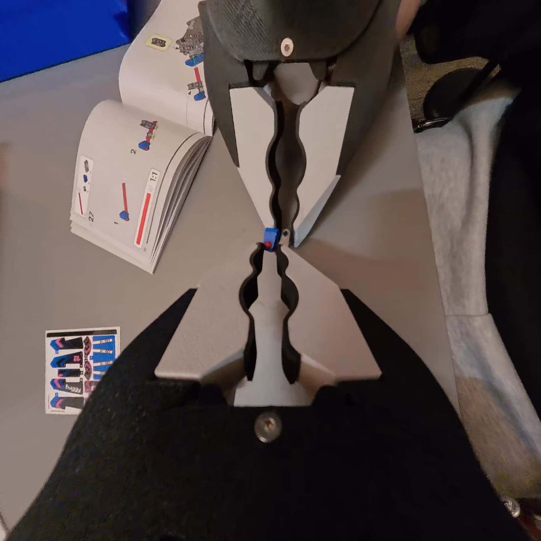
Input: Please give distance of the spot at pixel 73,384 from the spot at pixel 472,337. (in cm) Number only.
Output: 36.9
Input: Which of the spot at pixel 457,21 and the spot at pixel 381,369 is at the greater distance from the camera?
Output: spot at pixel 457,21
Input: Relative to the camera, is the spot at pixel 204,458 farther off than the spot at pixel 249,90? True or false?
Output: False.
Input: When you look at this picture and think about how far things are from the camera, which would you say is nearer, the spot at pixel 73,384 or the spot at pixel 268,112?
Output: spot at pixel 268,112
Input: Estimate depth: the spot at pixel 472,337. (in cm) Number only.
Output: 19.8
